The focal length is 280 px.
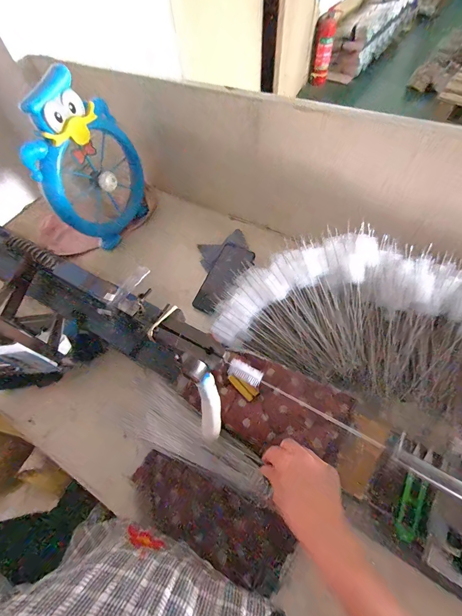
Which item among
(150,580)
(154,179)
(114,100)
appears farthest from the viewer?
(154,179)

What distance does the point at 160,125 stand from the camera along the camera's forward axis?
0.64 m

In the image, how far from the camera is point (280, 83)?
2.03m

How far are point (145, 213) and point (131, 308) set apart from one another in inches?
16.17

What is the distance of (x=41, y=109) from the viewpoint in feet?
1.51

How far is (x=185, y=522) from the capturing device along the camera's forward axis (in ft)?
1.28

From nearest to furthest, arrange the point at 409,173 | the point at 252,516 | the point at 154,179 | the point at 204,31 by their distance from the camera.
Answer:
the point at 252,516 → the point at 409,173 → the point at 154,179 → the point at 204,31

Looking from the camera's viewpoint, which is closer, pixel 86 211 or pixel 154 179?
pixel 86 211

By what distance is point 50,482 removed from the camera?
520 millimetres

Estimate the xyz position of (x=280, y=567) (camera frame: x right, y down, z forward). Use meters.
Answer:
(0.061, 0.324, 0.350)

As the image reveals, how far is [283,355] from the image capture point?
18.51 inches

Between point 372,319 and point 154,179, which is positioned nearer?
point 372,319

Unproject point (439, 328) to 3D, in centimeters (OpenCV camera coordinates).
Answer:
(31.8, 3.2, 42.7)

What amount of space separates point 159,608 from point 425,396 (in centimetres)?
43.1

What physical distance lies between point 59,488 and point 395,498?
1.847 ft

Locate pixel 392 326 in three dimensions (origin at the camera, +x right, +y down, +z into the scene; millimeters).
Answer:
(254, 29, 442)

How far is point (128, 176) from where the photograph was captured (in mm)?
687

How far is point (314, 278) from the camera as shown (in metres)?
0.41

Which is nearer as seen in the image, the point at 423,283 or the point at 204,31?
the point at 423,283

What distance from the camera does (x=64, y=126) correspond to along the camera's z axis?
494 millimetres

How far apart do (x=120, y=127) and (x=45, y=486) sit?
2.433ft

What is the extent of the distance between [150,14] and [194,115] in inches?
35.88

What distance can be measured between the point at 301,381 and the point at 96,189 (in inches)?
22.71
